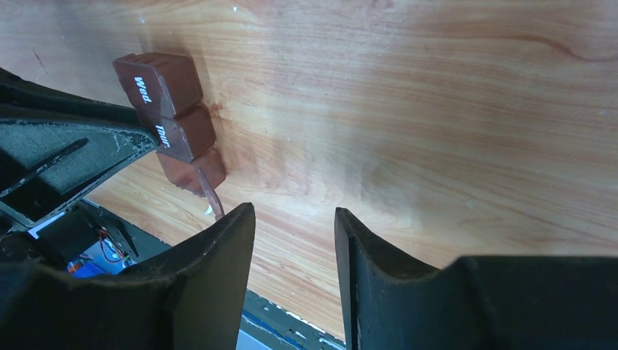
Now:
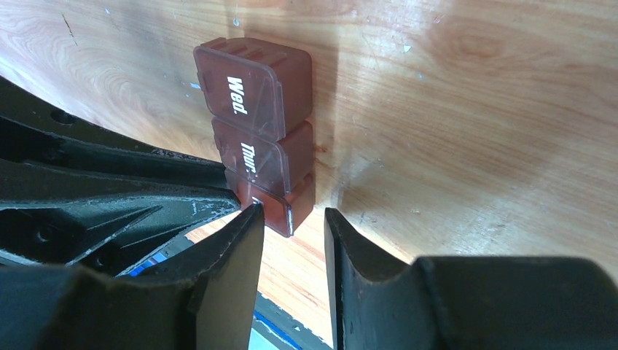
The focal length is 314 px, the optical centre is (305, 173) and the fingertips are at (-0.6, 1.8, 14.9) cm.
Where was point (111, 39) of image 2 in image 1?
[69, 60]
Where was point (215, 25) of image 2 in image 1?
[130, 27]
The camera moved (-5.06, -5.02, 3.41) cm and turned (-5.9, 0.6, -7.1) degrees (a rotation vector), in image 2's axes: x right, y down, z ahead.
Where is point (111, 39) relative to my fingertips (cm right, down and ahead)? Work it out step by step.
Match in image 1: (69, 60)
Lens distortion: small
With the camera's turn undone = (69, 60) rotated by (5.9, -0.6, 7.1) degrees = (71, -10)
Disparity in y = -10 − 39 = -49 px
Pixels from centre = -10 − 173 = -183 px
Depth = (focal length × move down − pixels from centre × move ahead) / disparity = (314 × (-5.02) − (-183) × 3.41) / (-49) = (-1576.28 − (-624.03)) / (-49) = -952.25 / (-49) = 19.4 cm
Right of the camera ≈ -12.1 cm
Down from the camera ≈ -8.4 cm
Offset = (right, down, depth) − fingertips = (-12.1, -8.4, 19.4) − (-0.6, 1.8, 14.9) = (-11.5, -10.2, 4.5) cm
Between the fingers? no
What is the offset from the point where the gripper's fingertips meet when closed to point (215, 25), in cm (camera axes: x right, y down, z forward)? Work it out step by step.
Match in image 1: (130, 27)
Lens distortion: small
With the camera's turn undone = (130, 27) rotated by (5.9, -0.6, 7.1) degrees = (138, -38)
Disparity in x = 138 − 215 = -77 px
Pixels from centre = 138 − 305 = -167 px
Depth = (focal length × move right − pixels from centre × move ahead) / disparity = (314 × (-5.06) − (-167) × 3.41) / (-77) = (-1588.84 − (-569.47)) / (-77) = -1019.37 / (-77) = 13.2 cm
Right of the camera = (x − centre x) × depth / focal length = (215 − 305) × 13.2 / 314 = -3.8 cm
Down from the camera = (y − centre y) × depth / focal length = (25 − 173) × 13.2 / 314 = -6.2 cm
Offset = (right, down, depth) − fingertips = (-3.8, -6.2, 13.2) − (-0.6, 1.8, 14.9) = (-3.2, -8.0, -1.7) cm
Between the fingers? no
